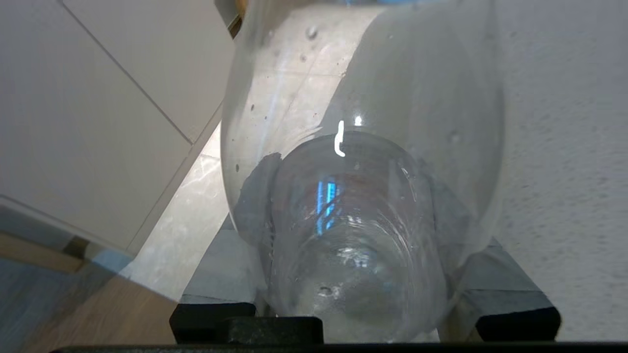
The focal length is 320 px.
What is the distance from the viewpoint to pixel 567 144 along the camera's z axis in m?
0.231

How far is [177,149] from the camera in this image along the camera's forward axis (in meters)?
1.550

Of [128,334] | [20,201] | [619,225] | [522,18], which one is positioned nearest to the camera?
[619,225]

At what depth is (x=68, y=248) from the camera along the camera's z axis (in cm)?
141.0

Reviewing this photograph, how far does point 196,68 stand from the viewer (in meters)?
1.585

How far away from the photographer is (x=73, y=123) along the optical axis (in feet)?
3.624

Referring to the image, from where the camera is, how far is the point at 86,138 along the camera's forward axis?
115.1 centimetres

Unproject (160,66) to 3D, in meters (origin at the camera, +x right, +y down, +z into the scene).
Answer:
(-0.668, -0.506, 1.392)

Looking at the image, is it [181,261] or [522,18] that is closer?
[522,18]

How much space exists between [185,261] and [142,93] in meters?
0.726

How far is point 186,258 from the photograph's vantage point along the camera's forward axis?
136.4 cm

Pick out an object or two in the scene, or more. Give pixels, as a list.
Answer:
- clear water bottle [363, 196]

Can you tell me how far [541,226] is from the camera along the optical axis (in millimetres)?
209

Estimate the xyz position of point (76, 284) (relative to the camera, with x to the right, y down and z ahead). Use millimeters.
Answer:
(-1043, 456, 1405)

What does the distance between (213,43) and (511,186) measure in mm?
1729

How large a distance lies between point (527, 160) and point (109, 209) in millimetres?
1435

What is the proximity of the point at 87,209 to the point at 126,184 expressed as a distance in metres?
0.177

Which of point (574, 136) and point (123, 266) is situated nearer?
point (574, 136)
